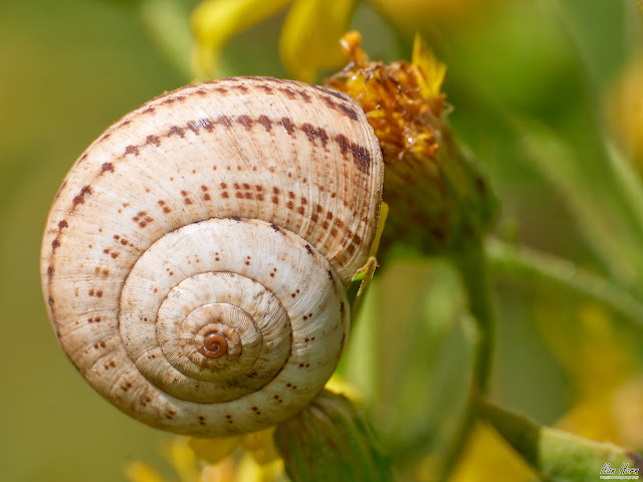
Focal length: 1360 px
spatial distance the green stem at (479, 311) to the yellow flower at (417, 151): 1 centimeter
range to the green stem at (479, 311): 6 centimeters
